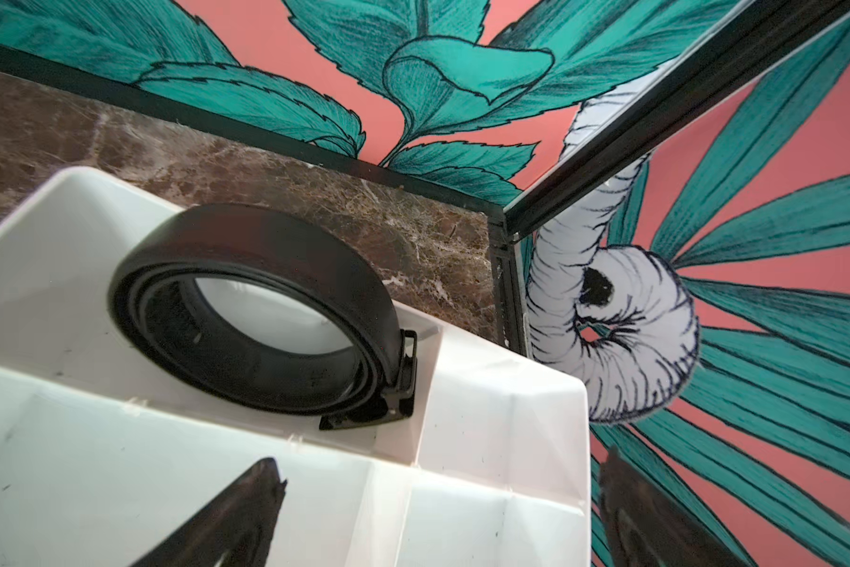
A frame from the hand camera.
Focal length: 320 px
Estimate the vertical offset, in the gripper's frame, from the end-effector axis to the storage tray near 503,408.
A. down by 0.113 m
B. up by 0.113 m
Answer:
A. down by 0.113 m
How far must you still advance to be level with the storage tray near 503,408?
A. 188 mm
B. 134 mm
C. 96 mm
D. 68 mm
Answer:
B. 134 mm
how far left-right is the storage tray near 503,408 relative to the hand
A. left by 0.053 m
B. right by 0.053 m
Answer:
B. right by 0.053 m
